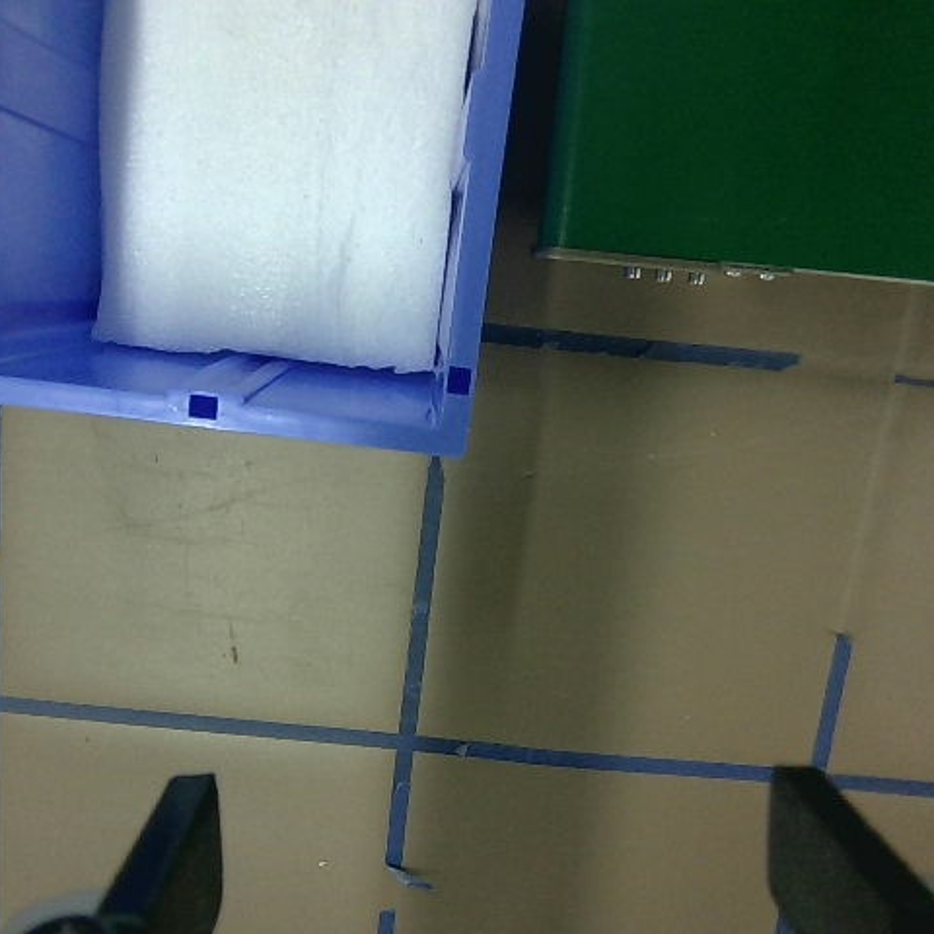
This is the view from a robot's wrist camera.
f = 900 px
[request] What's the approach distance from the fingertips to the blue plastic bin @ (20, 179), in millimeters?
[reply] 213 millimeters.
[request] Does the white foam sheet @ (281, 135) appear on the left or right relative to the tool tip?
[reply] Left.
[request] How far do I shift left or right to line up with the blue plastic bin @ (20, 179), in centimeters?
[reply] Left 17 centimeters.
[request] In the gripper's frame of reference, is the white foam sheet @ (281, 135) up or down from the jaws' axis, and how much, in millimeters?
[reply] Up 185 millimeters.
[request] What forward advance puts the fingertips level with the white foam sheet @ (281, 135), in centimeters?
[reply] 28 centimeters.
